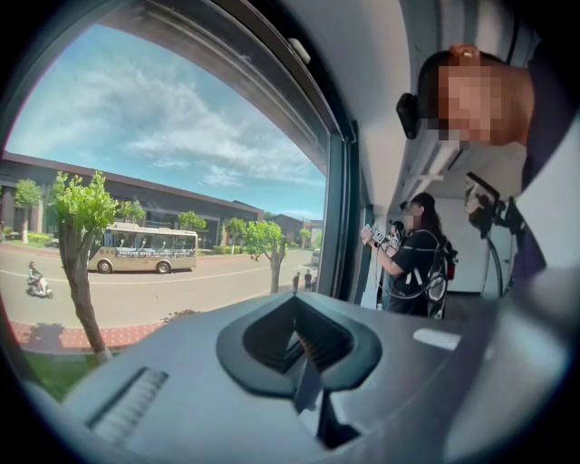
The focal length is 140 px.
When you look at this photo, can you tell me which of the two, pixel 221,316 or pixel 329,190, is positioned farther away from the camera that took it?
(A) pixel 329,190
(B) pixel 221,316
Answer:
A
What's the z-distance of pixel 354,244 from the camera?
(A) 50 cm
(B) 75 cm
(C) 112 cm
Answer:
A
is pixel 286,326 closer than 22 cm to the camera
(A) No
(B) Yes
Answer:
B
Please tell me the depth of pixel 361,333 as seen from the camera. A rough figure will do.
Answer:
5 cm
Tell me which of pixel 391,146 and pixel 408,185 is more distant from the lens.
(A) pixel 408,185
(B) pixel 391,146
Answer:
A
